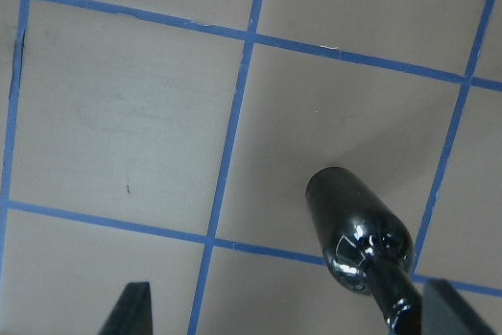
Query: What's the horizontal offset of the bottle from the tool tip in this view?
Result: Should be 7.7 cm to the right.
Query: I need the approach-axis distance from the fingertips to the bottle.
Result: Roughly 17.3 cm.
